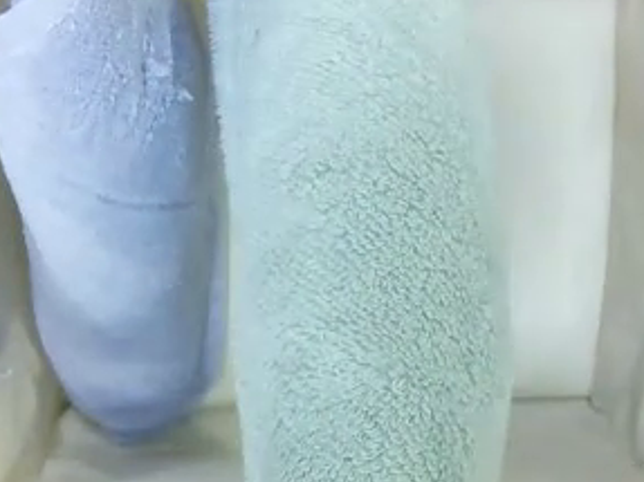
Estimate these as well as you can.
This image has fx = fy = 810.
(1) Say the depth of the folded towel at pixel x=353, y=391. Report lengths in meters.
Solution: It's roughly 0.12 meters from the lens.
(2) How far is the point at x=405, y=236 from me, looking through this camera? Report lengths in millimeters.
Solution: Estimated at 135 millimeters.
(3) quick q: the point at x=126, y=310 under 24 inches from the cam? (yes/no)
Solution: yes
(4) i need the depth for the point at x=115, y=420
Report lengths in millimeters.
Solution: Roughly 333 millimeters.
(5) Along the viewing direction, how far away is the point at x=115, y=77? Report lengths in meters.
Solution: I'd estimate 0.20 meters.
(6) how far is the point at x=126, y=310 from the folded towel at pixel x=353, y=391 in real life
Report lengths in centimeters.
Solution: roughly 17 centimeters
